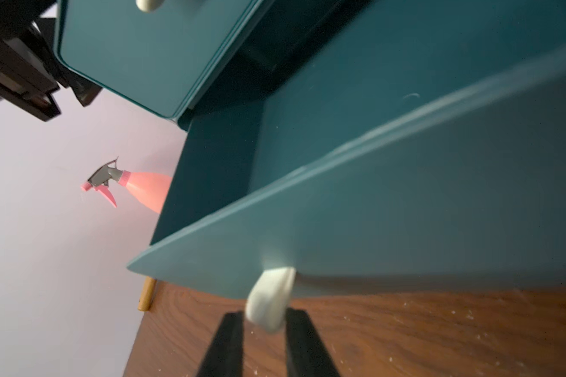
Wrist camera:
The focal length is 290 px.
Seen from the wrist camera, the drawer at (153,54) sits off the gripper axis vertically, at 68 mm up.
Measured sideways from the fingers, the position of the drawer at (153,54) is 52 mm to the left.
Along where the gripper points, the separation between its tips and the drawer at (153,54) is 100 mm.
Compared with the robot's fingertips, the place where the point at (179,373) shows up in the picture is lower.
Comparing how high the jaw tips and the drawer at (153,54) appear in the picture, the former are lower.
